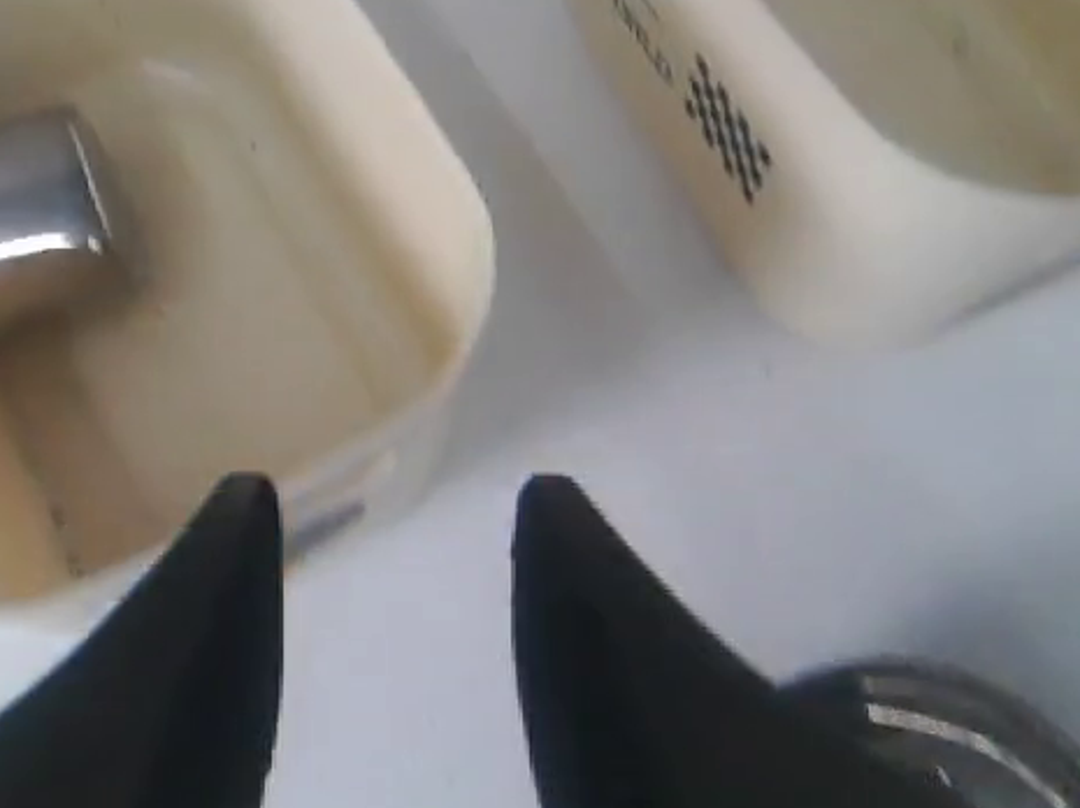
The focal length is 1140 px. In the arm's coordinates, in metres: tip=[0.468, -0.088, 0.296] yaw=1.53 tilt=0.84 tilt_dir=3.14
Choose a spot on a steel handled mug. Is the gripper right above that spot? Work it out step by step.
Steel handled mug: at (1, 228)
Spot straight below the gripper: (426, 761)
Offset right in the image ≈ -0.136 m
Offset up in the image ≈ 0.156 m
Image right, in the arm's axes = (cos(yaw), sin(yaw)) = (cos(1.53), sin(1.53)) = (0.041, 0.999)
Image up, in the arm's axes = (-sin(yaw), cos(yaw)) = (-0.999, 0.041)
Move = offset right * image right + offset up * image up = -0.136 * (0.041, 0.999) + 0.156 * (-0.999, 0.041) = (-0.161, -0.129) m
Target = tip + move = (0.468, -0.088) + (-0.161, -0.129) = (0.307, -0.217) m
Distance to move = sqrt((-0.161)^2 + (-0.129)^2) = 0.206 m
Lined up (within 0.02 m)? 0.206 >= 0.02, so no
